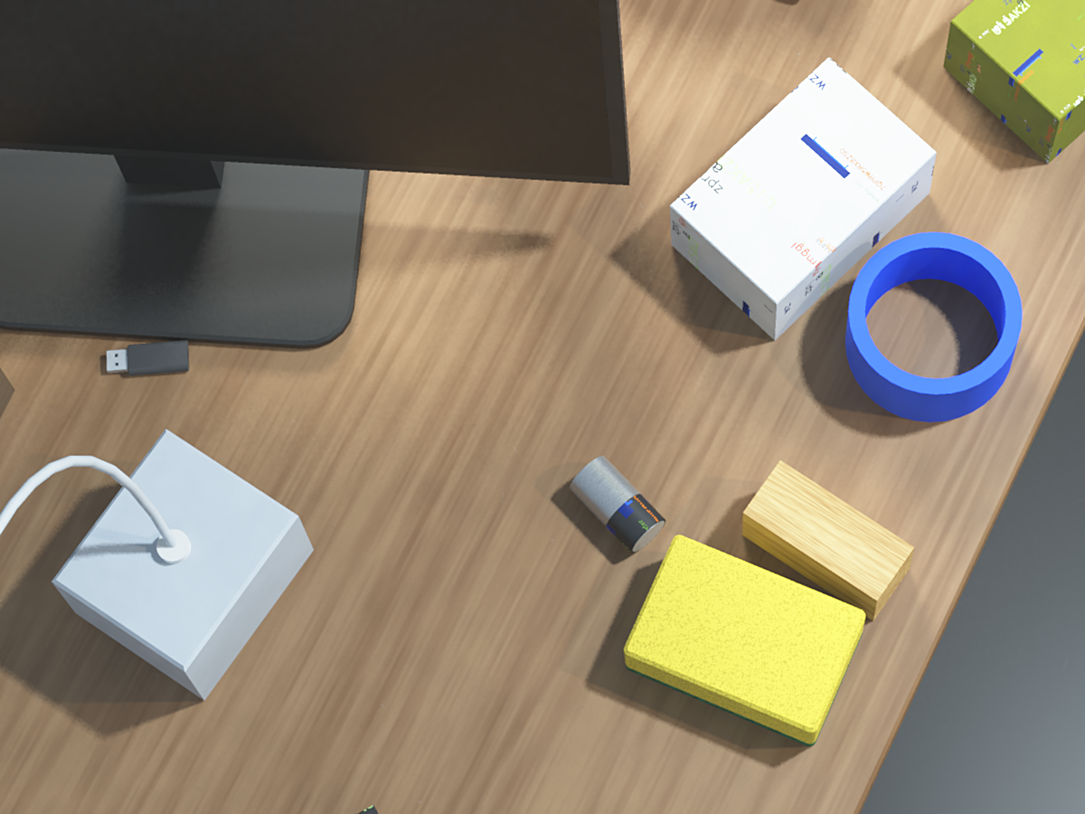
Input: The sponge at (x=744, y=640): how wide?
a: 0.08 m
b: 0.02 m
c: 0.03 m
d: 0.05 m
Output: a: 0.08 m
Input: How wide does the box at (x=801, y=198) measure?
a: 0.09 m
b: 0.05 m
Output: a: 0.09 m
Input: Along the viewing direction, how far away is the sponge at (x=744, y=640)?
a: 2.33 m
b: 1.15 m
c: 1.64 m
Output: c: 1.64 m
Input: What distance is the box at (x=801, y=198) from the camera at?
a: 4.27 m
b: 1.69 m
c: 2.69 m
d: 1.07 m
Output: b: 1.69 m
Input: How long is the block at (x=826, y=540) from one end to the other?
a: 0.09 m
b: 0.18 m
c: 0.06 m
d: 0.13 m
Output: a: 0.09 m
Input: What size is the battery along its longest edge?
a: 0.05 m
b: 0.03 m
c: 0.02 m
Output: a: 0.05 m
